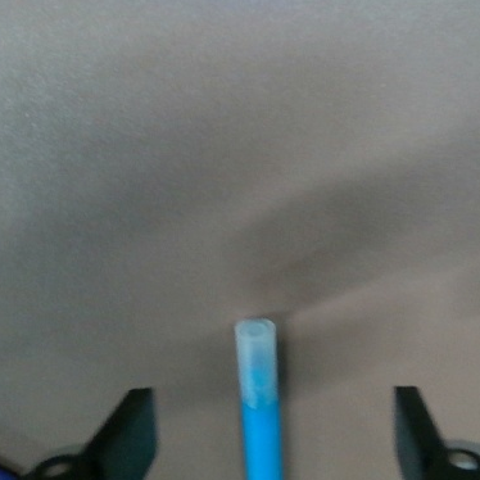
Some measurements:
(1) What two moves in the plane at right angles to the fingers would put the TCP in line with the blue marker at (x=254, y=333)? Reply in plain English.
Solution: Slide 1.0 cm left and 1.2 cm up.
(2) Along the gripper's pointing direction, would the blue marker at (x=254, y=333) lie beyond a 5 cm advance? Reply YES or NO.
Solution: NO.
